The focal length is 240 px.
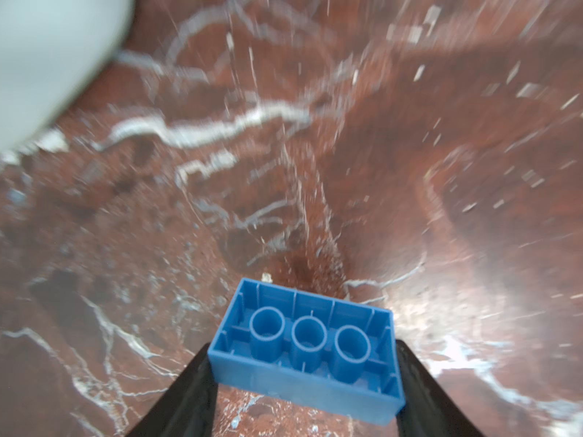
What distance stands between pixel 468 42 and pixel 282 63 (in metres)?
0.090

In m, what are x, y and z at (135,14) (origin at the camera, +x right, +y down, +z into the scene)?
(-0.086, -0.106, 0.139)

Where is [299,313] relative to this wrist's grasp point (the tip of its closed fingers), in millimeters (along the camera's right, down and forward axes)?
(0, -14, 7)

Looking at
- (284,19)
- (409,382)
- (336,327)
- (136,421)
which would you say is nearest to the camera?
(409,382)

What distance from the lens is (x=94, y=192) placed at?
15.0 cm

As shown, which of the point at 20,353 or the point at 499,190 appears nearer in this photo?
the point at 499,190

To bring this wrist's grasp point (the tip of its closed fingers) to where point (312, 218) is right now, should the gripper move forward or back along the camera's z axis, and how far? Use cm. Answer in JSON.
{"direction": "forward", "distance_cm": 3.5}

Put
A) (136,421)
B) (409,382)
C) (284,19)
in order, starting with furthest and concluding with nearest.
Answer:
(136,421) > (284,19) > (409,382)

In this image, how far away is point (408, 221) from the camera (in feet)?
0.399

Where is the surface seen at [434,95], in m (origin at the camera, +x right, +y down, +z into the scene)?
(0.070, -0.056, 0.116)

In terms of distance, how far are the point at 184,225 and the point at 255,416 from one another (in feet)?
0.361

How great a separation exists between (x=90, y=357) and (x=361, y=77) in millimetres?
220

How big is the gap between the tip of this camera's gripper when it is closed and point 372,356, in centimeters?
2.7

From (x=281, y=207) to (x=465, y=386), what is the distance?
129mm

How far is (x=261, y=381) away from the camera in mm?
85

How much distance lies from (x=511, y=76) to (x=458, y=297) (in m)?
0.103

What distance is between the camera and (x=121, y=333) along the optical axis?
154mm

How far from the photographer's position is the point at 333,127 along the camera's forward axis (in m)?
0.125

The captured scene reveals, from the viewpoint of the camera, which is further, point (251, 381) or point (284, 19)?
point (284, 19)

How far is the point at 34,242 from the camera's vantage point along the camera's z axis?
0.160 meters

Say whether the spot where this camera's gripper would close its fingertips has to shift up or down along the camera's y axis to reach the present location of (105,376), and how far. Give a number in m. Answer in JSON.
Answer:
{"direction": "down", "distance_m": 0.040}

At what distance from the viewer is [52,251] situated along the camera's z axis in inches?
6.21

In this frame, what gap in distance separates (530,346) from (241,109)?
7.30 inches

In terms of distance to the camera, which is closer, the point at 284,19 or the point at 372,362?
the point at 372,362

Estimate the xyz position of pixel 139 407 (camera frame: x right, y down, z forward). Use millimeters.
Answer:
(-93, 108, 155)

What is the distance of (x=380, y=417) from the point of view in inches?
3.22

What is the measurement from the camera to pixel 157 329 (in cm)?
14.9
